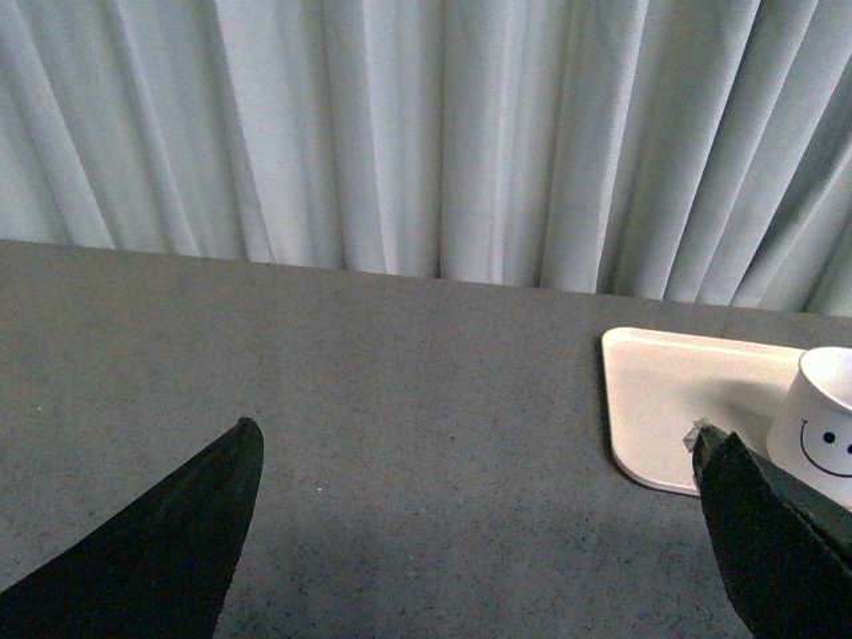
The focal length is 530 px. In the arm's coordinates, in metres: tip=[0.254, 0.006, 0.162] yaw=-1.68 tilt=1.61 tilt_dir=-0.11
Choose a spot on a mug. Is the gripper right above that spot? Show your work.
Mug: at (808, 439)
Spot straight below the gripper: below the image
Offset right in the image ≈ 0.283 m
Offset up in the image ≈ 0.226 m
Image right, in the arm's axes = (cos(yaw), sin(yaw)) = (cos(-1.68), sin(-1.68)) = (-0.109, -0.994)
Image up, in the arm's axes = (-sin(yaw), cos(yaw)) = (0.994, -0.109)
Move = offset right * image right + offset up * image up = 0.283 * (-0.109, -0.994) + 0.226 * (0.994, -0.109) = (0.194, -0.306) m
Target = tip + move = (0.254, 0.006) + (0.194, -0.306) = (0.448, -0.300) m
Distance to move = sqrt(0.194^2 + (-0.306)^2) = 0.362 m
Lined up (within 0.02 m)? 0.362 >= 0.02, so no
